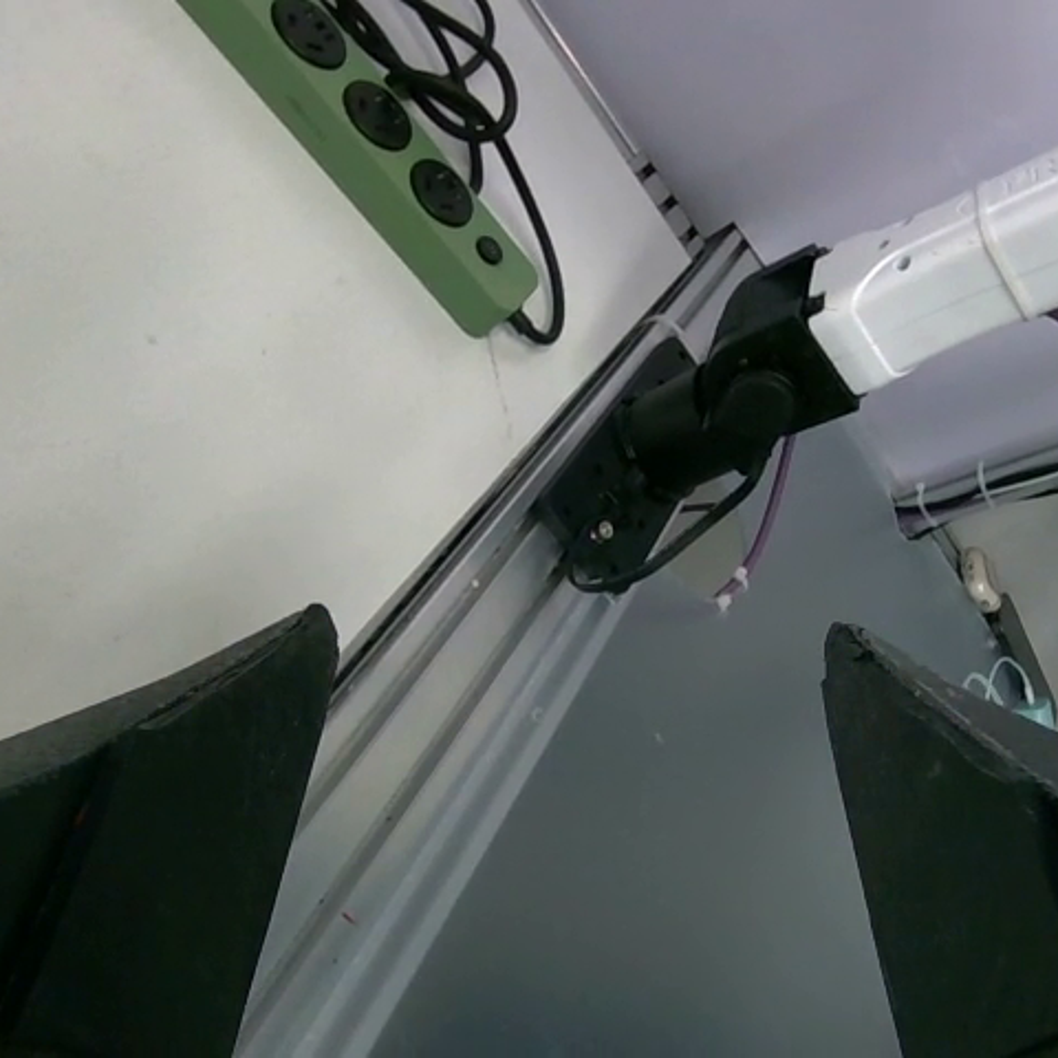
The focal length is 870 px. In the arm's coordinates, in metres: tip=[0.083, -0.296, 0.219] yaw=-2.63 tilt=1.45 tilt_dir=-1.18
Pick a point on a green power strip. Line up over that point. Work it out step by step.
Green power strip: pixel (289, 49)
Where the gripper would land: (133, 802)
Error right in the picture ~ -0.036 m (as if seen from straight overhead; perspective puts the point's pixel right of the landing spot)
Error up in the picture ~ 0.320 m
Picture right, in the arm's axes = (cos(yaw), sin(yaw)) = (cos(-2.63), sin(-2.63)) = (-0.872, -0.490)
Picture up, in the arm's axes = (-sin(yaw), cos(yaw)) = (0.490, -0.872)
Move = error right * picture right + error up * picture up = -0.036 * (-0.872, -0.490) + 0.320 * (0.490, -0.872) = (0.188, -0.261) m
Target = tip + move = (0.083, -0.296) + (0.188, -0.261) = (0.271, -0.557) m
Distance to move = sqrt(0.188**2 + (-0.261)**2) = 0.322 m
Lined up before moving (within 0.02 m)? 0.322 >= 0.02, so no
